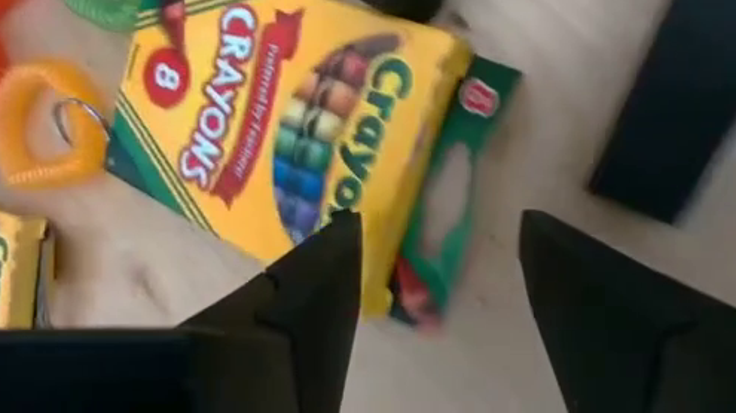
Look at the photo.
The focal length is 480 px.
> What is the vertical displacement of the black clip from the gripper axis in the gripper frame? No need to be exact. Reply in plain English.
Moving 4 centimetres up aligns it.
> How big is the sideways gap from the hand to the black clip, and which way? No need to be exact. Reply in plain English.
Maybe 5 centimetres right.
> how far to strafe and how far to raise or lower to aim at the crayon box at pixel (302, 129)
No need to be exact. Reply in plain English.
The offset is 3 centimetres left and 1 centimetre up.
> How far must I push the gripper forward so the fingertips line up with the crayon box? No need to be exact. Reply in plain English.
About 3 centimetres, forward only.
> What's the distance from my viewpoint to the black clip? No need to be exact. Reply in plain English.
10 centimetres.
